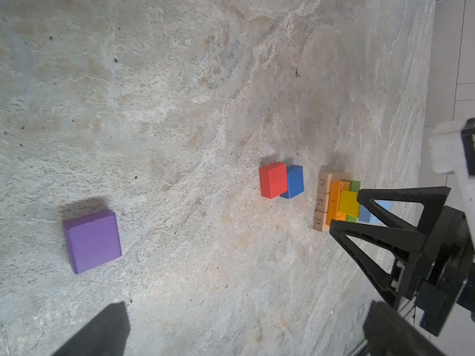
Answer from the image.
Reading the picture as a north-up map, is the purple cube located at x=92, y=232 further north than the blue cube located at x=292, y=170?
no
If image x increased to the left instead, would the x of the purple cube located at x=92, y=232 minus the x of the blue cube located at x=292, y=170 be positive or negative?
positive
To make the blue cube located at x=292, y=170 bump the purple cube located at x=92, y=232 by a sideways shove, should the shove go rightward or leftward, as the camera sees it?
leftward
